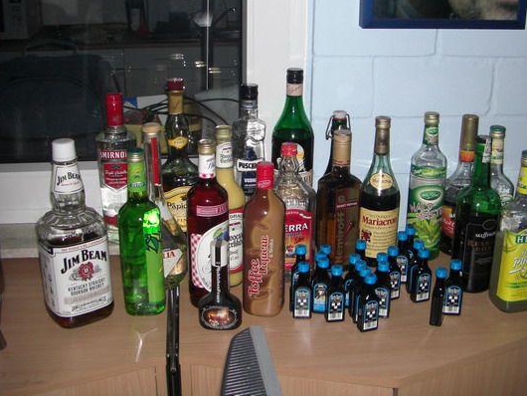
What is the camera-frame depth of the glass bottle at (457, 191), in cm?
142.7
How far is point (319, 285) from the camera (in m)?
1.198
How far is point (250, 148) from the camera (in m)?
1.427
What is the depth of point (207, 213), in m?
1.206
